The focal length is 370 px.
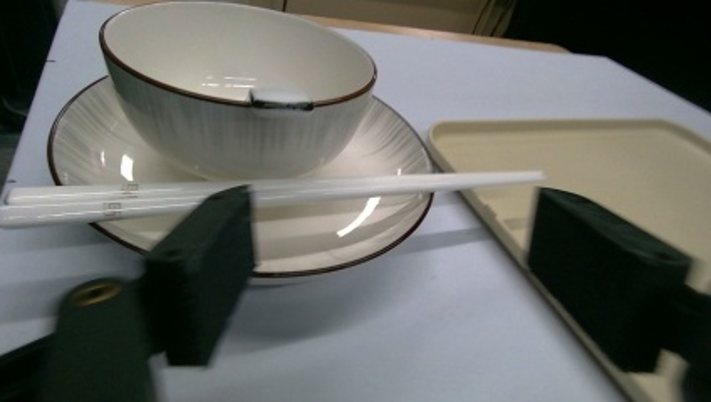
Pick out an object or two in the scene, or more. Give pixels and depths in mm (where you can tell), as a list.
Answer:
- bowl (238, 92)
- chopsticks (267, 191): 145 mm

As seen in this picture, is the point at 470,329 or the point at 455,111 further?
the point at 455,111

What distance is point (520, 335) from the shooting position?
0.173 metres

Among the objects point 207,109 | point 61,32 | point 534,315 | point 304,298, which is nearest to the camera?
point 207,109

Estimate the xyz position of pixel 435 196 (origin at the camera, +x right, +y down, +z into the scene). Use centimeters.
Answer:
(5.2, -0.3, 23.9)

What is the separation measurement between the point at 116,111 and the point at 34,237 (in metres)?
0.073

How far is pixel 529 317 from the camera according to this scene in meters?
0.183

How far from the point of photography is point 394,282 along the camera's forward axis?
7.05 inches

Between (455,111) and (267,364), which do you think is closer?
(267,364)

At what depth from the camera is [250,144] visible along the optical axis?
0.133 m

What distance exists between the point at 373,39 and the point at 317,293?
0.372m

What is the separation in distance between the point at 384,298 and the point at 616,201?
0.237 metres

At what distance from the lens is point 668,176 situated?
355mm

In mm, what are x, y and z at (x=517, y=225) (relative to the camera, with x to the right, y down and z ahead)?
(104, 15, 233)

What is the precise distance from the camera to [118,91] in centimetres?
13.5

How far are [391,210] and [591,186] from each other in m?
0.205

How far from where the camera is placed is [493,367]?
0.158 metres

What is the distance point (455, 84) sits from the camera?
40.0cm
